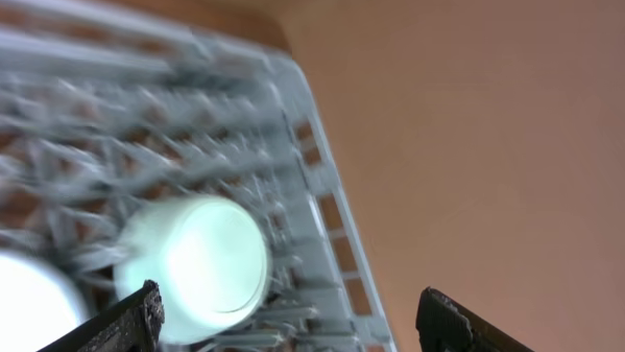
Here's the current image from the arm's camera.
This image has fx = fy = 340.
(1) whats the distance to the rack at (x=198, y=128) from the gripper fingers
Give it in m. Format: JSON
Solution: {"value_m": 0.311}
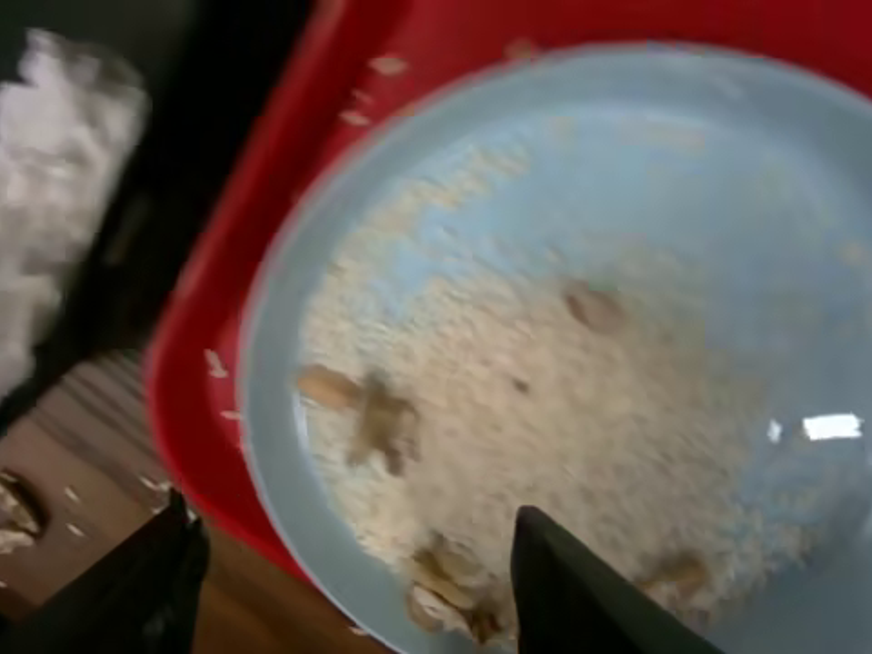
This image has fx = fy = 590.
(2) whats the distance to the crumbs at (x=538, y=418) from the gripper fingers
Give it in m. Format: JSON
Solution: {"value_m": 0.086}
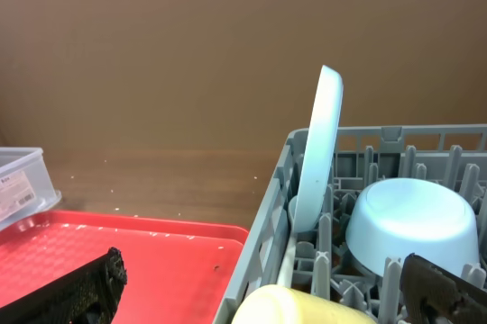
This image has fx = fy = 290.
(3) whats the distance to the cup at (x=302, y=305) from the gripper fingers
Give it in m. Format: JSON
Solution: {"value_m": 0.082}
